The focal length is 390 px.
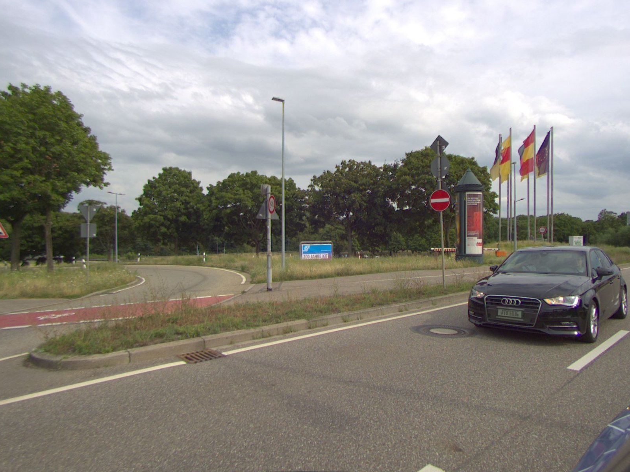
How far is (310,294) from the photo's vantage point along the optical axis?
10.7 m

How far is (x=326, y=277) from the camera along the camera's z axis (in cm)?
1588

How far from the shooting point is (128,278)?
20268mm

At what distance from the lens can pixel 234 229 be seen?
2022 inches

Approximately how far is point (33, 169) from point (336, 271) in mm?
21829

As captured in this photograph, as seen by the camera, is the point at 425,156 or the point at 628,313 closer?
the point at 628,313

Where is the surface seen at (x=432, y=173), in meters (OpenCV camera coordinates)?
(12.62, -6.48, 42.08)

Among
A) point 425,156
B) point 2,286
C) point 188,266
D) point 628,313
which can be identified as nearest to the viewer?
point 628,313

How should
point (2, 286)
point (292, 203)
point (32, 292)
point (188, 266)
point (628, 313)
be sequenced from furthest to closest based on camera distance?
point (292, 203) → point (188, 266) → point (2, 286) → point (32, 292) → point (628, 313)

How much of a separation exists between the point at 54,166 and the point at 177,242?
31659 millimetres

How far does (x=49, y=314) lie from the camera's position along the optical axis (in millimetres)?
9865

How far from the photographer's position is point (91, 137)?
96.2 feet

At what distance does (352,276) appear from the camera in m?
15.4

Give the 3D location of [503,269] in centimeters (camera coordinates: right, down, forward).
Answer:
(352, 61, 741)

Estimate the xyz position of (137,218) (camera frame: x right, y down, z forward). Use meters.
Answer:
(-23.95, -2.33, 52.22)

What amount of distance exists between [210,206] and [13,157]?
2412 cm

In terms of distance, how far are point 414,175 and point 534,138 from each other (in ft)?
105

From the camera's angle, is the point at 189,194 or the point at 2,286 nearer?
the point at 2,286

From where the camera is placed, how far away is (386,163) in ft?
162

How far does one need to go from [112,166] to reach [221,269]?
34.4 ft

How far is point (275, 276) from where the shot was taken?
16.4 metres

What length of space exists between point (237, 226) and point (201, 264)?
1988 cm

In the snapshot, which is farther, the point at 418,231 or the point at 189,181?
the point at 189,181
